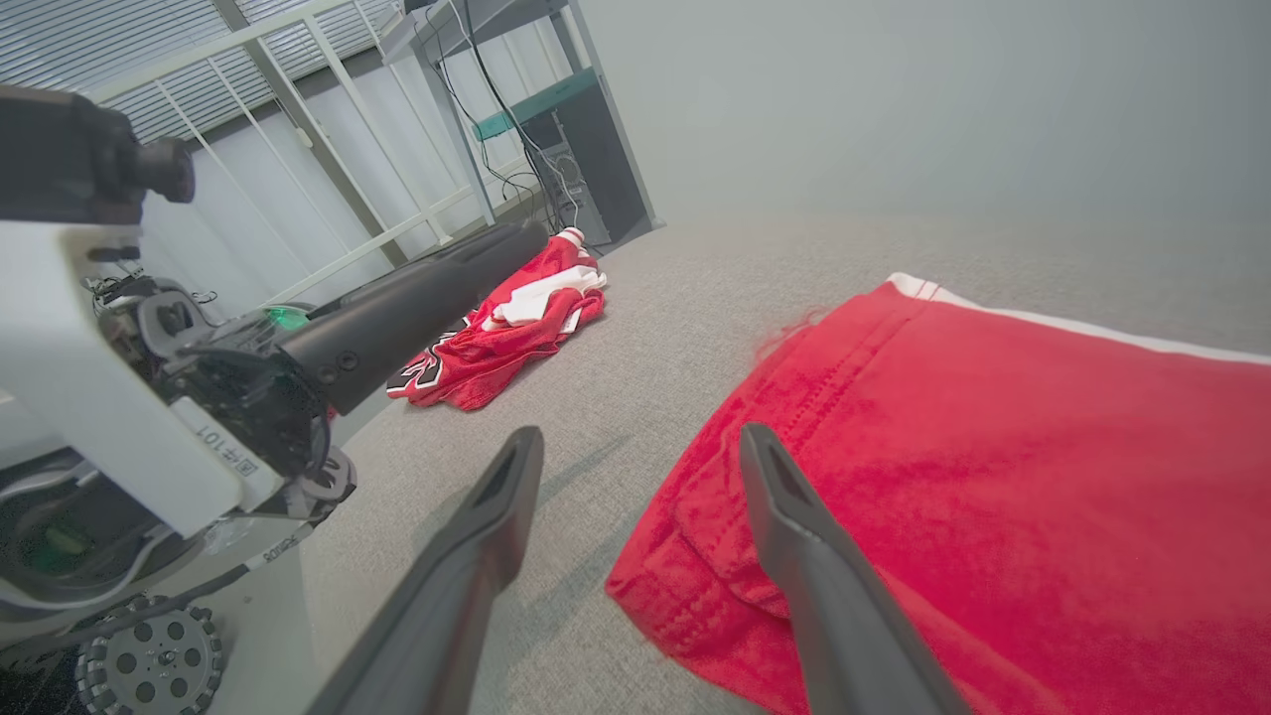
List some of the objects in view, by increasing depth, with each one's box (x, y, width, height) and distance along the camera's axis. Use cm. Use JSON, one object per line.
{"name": "red cloth", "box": [607, 283, 664, 432], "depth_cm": 9.8}
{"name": "gray desk", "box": [300, 216, 971, 499], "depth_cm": 34.6}
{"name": "red cloth", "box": [387, 235, 217, 175], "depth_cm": 36.9}
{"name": "black computer tower", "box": [521, 83, 126, 161], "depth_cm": 167.4}

